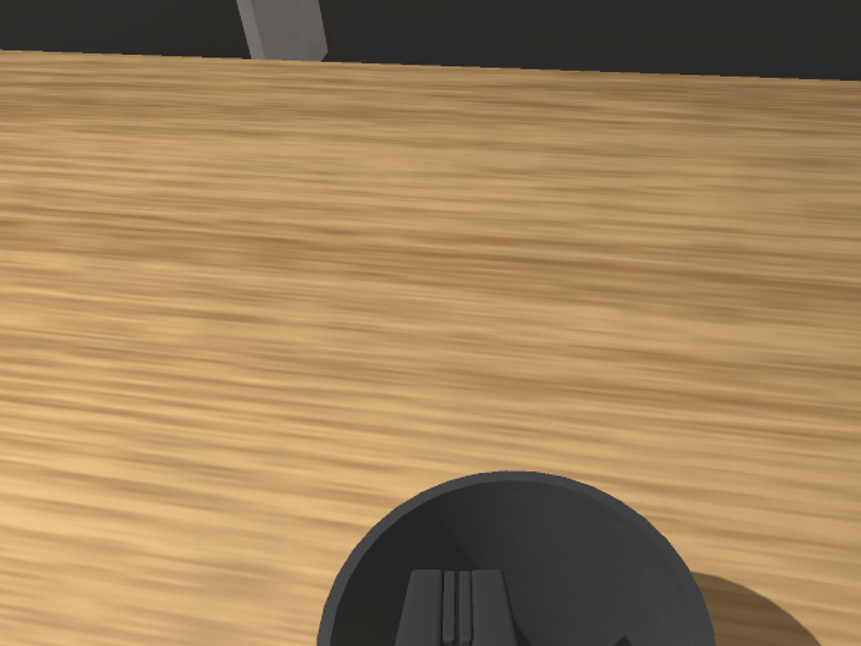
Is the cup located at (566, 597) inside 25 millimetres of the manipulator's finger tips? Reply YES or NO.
NO
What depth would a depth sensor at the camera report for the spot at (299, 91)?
519 millimetres
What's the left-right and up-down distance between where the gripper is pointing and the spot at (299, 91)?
107 millimetres to the left, then 84 millimetres up
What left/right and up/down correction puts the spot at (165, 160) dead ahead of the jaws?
178 millimetres to the left, then 47 millimetres up
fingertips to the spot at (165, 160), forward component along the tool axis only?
346 millimetres
